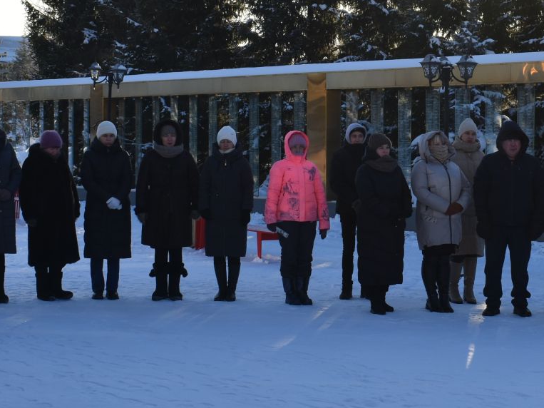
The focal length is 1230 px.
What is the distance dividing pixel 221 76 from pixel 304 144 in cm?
1172

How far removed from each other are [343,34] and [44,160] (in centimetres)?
2350

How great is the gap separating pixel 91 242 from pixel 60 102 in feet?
55.9

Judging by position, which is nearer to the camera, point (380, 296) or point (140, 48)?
point (380, 296)

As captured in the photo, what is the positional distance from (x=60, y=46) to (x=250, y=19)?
11.2m

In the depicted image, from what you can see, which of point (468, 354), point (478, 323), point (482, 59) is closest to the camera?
point (468, 354)

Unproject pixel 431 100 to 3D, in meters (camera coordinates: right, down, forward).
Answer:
(2.52, -1.64, 19.28)

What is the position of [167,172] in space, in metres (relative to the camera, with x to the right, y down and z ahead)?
(-0.98, -0.30, 11.79)

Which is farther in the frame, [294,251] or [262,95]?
[262,95]

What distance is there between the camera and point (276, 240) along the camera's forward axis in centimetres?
1787

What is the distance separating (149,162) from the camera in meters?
11.8

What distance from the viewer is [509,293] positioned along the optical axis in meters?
13.4

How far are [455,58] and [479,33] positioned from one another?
35.8ft

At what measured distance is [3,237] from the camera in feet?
37.8

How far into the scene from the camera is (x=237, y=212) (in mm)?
11574

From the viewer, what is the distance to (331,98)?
20.6m

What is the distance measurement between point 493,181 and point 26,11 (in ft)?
128

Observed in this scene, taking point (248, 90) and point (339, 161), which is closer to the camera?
point (339, 161)

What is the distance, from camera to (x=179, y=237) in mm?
11714

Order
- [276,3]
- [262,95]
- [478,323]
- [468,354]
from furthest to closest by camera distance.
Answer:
[276,3], [262,95], [478,323], [468,354]

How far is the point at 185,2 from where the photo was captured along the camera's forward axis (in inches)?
1473

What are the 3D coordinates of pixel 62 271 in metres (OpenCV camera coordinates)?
(-2.29, 0.74, 13.73)

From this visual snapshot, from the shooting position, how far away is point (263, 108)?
2211cm
